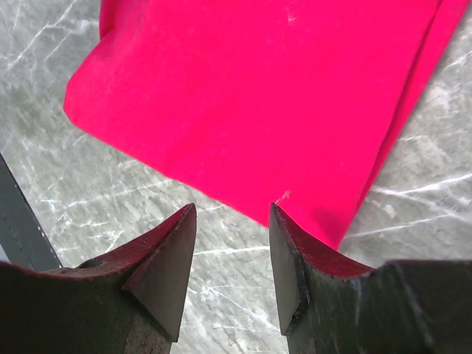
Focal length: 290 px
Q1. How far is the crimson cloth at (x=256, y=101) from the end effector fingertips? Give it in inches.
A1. 3.6 inches

